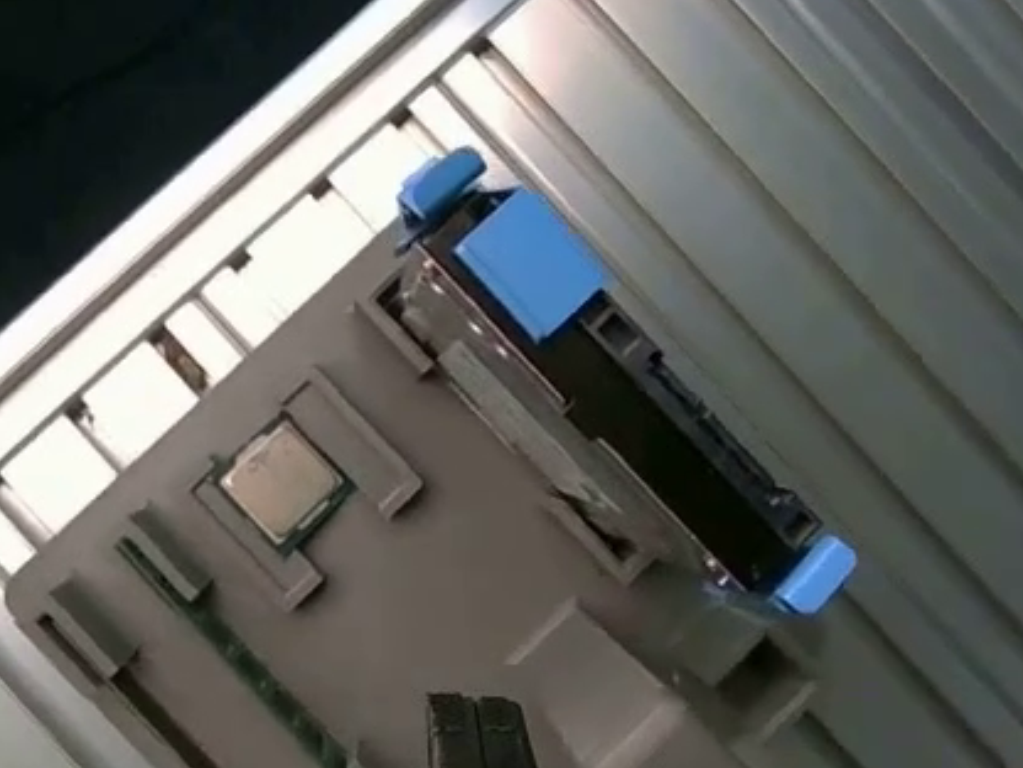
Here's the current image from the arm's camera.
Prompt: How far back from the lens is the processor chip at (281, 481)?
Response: 33.4 cm.

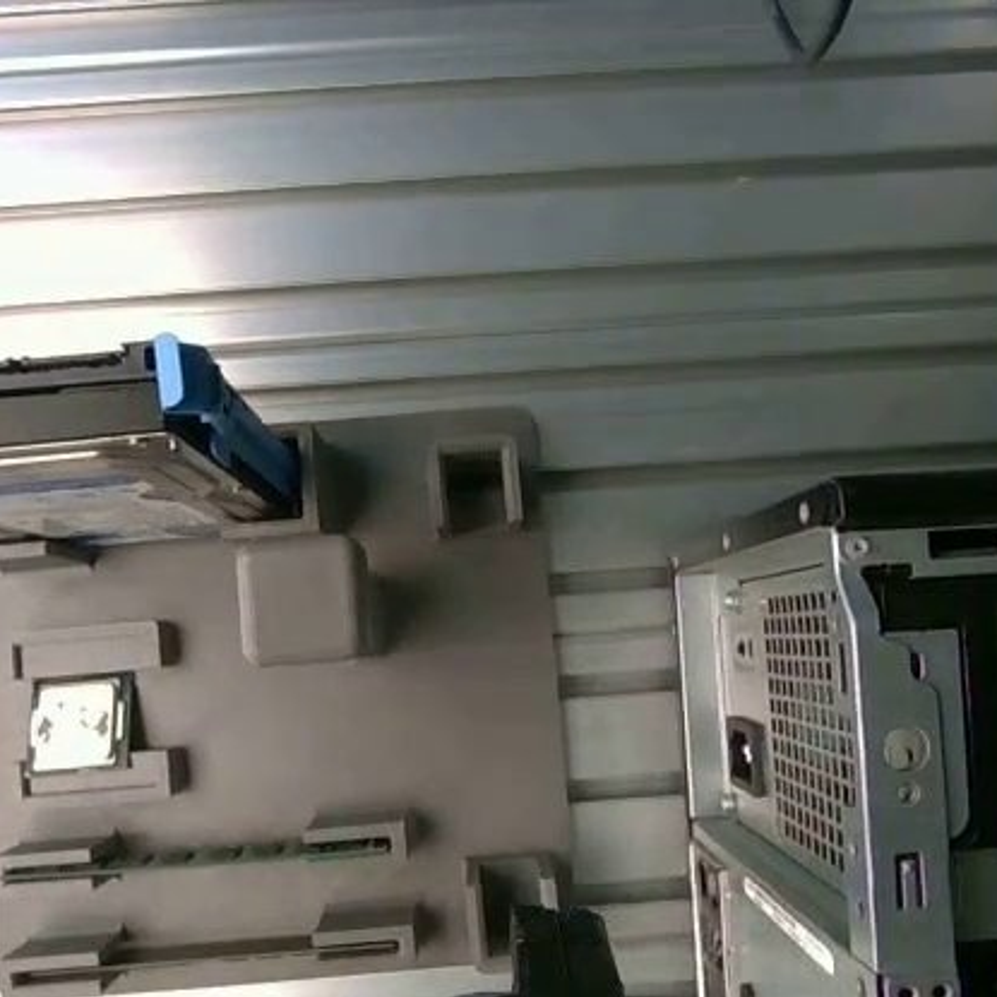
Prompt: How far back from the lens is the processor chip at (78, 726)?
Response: 34.5 cm.

